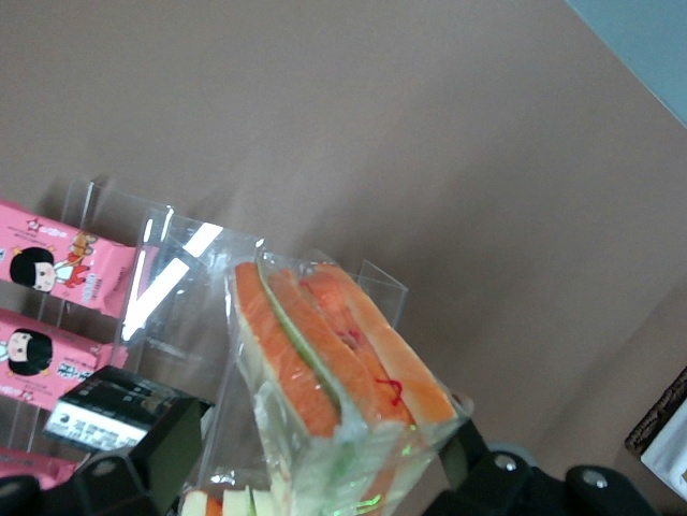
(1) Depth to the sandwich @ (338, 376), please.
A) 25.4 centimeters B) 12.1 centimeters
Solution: B
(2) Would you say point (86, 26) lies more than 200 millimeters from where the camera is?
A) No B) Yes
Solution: B
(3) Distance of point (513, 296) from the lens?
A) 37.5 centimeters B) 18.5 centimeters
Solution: A
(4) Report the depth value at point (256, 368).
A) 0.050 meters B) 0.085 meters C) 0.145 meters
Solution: C
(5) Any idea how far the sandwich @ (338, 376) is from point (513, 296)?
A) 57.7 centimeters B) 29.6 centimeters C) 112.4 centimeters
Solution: B
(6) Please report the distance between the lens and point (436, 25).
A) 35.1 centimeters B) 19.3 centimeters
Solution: A
